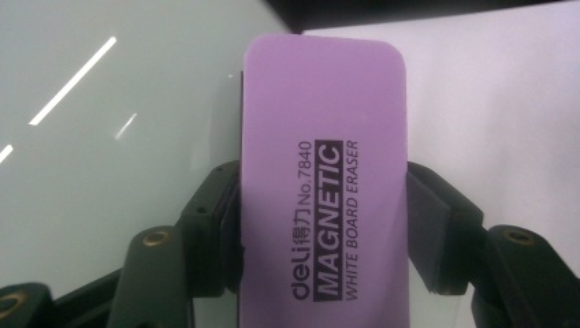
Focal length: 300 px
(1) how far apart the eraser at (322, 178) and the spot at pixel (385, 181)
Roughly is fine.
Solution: 17 millimetres
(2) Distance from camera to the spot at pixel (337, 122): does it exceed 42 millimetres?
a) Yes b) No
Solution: a
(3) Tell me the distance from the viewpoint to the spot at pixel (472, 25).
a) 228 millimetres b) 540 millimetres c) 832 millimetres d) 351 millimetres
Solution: d
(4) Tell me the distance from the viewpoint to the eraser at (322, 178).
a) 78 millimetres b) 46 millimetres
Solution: a
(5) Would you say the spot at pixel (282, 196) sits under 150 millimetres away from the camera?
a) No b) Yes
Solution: b
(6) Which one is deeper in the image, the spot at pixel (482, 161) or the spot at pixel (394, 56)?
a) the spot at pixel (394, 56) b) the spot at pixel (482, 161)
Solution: b
